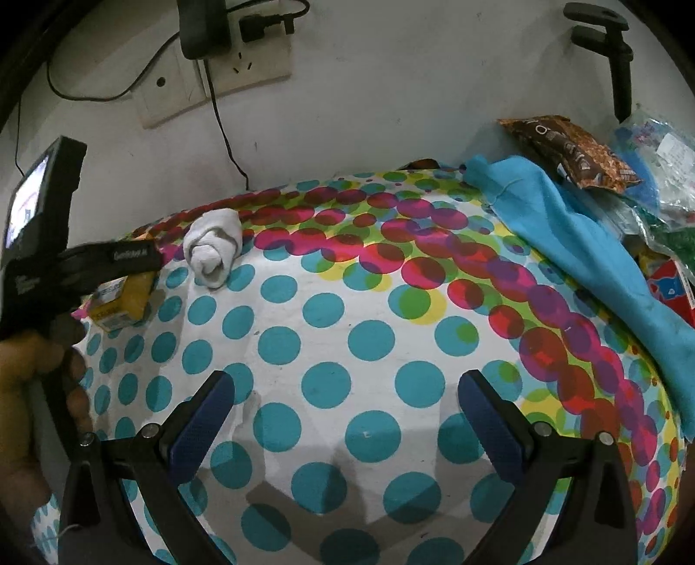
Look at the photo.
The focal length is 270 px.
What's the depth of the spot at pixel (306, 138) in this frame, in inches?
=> 9.2 in.
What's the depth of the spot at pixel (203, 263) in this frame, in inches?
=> 6.3 in.
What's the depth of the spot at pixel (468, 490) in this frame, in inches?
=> 3.3 in.
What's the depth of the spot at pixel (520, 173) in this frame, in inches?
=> 6.7 in.
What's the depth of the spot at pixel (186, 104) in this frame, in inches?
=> 7.0 in.
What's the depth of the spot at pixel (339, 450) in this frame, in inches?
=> 4.1 in.
